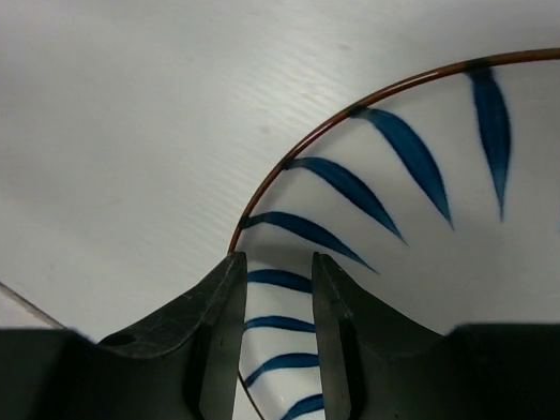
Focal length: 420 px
Is the point at (49, 199) in excess of 500 millimetres from the lens? Reply YES or NO.
Answer: NO.
the depth at the point at (180, 29), in millimetres? Answer in a sentence.
Answer: I'd say 146 millimetres.
I'm wondering how far the point at (49, 199) is from the point at (215, 5). Answer in millimetres. Tell me briefly.
Answer: Around 135 millimetres, point to point.
How far does the point at (215, 5) lie from the point of view of this shot, in millimetres? Answer in a sentence.
Answer: It's about 138 millimetres away.
Between the point at (11, 266) and the point at (76, 44), which is at greater depth? Answer in a sentence.
Answer: I'd go with the point at (11, 266).
How far away does the point at (49, 237) sit from the point where this was shot, in millimetres? Tell me briefly.
Answer: Maybe 224 millimetres.
